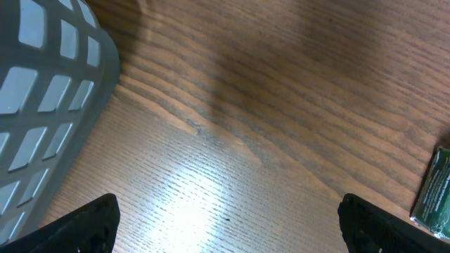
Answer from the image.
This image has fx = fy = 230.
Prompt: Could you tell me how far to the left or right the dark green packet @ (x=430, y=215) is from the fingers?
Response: 155 mm to the right

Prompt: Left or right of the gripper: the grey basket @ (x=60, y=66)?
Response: left

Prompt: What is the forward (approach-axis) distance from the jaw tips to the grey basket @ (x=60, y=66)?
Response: approx. 52 mm

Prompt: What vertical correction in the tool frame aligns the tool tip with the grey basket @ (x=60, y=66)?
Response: 48 mm up

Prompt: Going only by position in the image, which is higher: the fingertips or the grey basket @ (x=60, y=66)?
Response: the grey basket @ (x=60, y=66)

